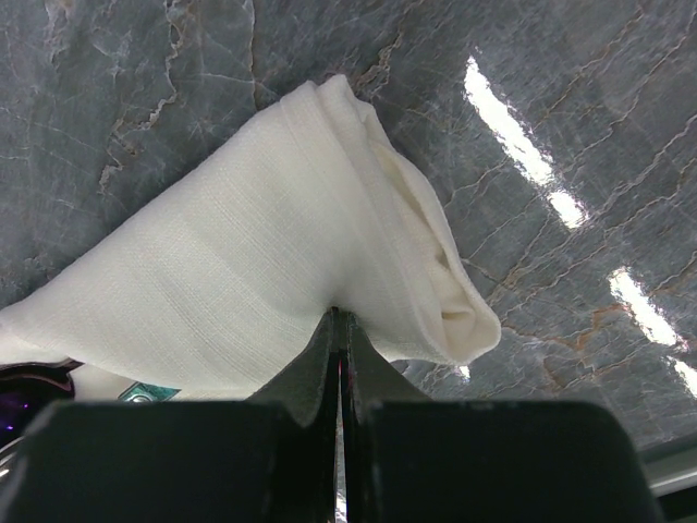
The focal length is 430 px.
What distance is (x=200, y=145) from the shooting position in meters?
0.14

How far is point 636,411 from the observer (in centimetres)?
17.0

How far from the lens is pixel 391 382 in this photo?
0.09 meters

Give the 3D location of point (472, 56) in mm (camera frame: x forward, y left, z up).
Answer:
(116, -34, 57)

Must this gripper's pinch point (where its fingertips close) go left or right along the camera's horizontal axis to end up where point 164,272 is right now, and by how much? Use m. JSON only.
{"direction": "left", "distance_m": 0.057}

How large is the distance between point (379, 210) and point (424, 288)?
2.8 centimetres

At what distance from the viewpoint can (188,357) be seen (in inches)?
5.87

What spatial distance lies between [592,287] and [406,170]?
0.08 meters

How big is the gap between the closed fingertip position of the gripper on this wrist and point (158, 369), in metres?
0.07

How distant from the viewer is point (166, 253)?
5.34 inches

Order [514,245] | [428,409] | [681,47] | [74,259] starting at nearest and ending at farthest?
[428,409]
[681,47]
[514,245]
[74,259]

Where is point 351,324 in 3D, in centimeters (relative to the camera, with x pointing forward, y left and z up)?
(12.9, -0.1, -1.9)

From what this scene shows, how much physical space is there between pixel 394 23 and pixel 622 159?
0.08 metres

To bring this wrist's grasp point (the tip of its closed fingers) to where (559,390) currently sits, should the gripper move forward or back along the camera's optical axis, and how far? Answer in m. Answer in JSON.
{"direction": "forward", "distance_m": 0.021}

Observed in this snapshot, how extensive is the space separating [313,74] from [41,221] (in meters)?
0.12

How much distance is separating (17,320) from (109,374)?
0.135 ft

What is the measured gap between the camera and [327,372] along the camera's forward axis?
0.302 feet

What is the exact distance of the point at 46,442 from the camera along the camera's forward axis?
3.3 cm

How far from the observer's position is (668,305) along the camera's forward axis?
0.478ft

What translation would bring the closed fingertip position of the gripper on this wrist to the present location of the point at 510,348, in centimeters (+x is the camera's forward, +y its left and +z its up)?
(1.4, -6.5, -1.2)

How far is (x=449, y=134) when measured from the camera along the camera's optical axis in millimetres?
127

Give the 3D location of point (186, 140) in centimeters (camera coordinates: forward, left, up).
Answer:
(13.8, 5.2, 4.0)

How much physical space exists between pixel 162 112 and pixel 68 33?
0.03 m

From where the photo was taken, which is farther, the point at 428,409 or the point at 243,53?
the point at 243,53

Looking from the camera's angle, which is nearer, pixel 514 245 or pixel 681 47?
pixel 681 47

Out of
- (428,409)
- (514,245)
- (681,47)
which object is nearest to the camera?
(428,409)

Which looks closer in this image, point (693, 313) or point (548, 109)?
point (548, 109)
